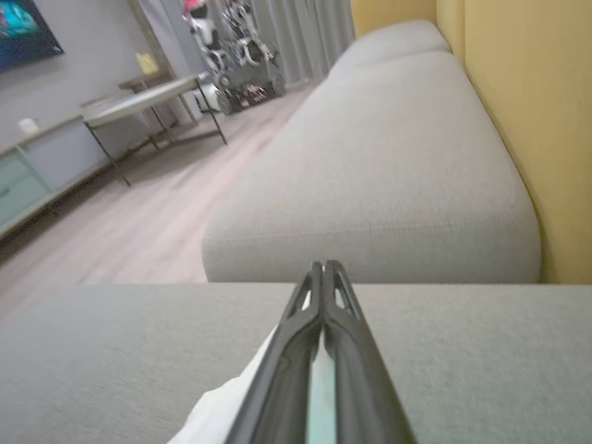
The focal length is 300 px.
Which has the larger distance to the camera, point (159,127) or point (124,113)?
=> point (159,127)
Tell me the distance between point (56,137) and point (230,145). [feet]
=> approx. 3.6 feet
What's the distance to point (56,137) from the camera position in feet?
=> approx. 6.8 feet
